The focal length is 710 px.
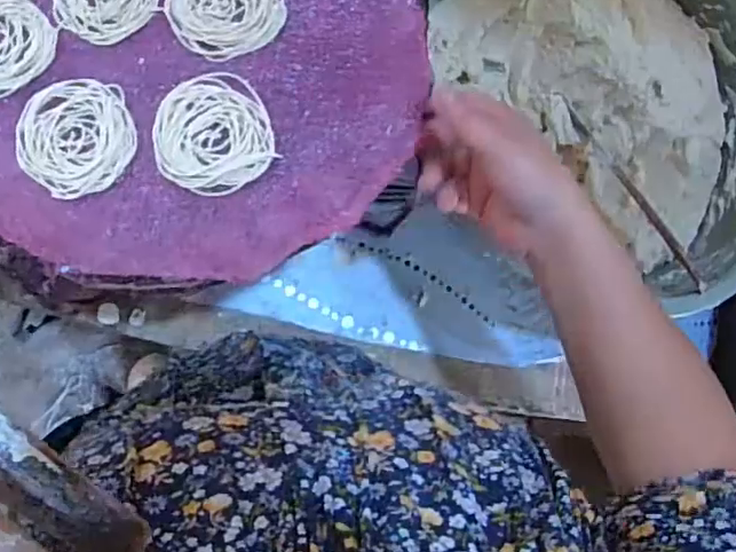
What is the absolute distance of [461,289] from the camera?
2.170ft

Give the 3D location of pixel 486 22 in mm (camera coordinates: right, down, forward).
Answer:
(131, -245, 678)

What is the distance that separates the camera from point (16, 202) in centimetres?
38.7

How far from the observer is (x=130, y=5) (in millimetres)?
420

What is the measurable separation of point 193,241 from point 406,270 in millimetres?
285

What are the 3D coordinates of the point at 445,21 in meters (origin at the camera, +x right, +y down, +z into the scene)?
(0.086, -0.242, 0.663)

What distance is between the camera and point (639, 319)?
388mm

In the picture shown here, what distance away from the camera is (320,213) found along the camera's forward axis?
415mm

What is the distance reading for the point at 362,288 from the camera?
25.25 inches

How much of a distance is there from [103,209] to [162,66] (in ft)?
0.34

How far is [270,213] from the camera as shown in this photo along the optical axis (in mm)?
411

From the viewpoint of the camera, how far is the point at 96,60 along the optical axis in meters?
0.41

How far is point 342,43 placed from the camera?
1.454 feet

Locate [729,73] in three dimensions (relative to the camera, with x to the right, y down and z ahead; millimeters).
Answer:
(399, -179, 656)
